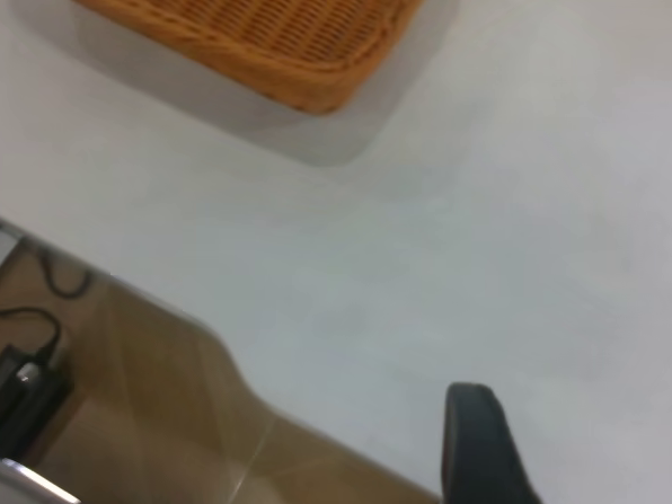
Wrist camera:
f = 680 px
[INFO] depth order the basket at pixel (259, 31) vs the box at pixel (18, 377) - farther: The box
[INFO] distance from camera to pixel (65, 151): 18.3 in
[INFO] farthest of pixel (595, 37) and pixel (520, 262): Pixel (595, 37)
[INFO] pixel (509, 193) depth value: 18.4 in
